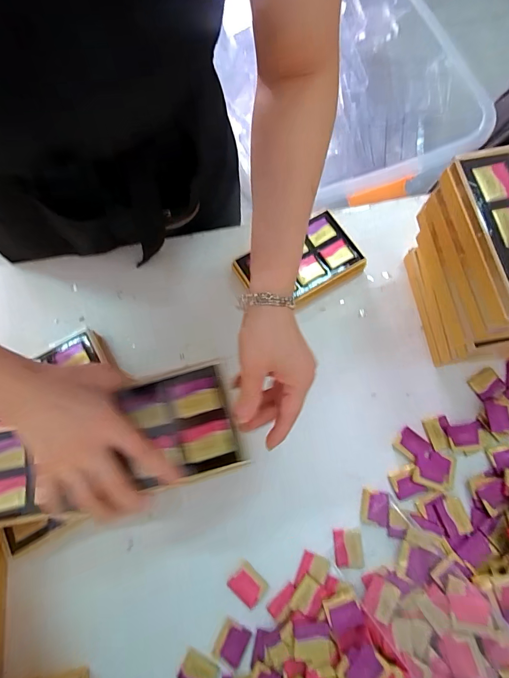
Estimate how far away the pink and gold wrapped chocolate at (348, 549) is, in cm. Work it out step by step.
Opposite edges: (348, 529), (348, 568)
Real span ≈ 4.6 cm
Span in the image = 568 - 529 = 39 px
Focal length ≈ 360 px
Distance from the camera = focal length * real span / span in the image = 360 * 4.6 / 39 = 42.5 cm
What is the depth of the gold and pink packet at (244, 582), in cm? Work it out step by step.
Opposite edges: (234, 571), (261, 598)
Real span ≈ 4.4 cm
Span in the image = sqrt((261 - 234)^2 + (598 - 571)^2) = 38 px
Distance from the camera = focal length * real span / span in the image = 360 * 4.4 / 38 = 41.7 cm
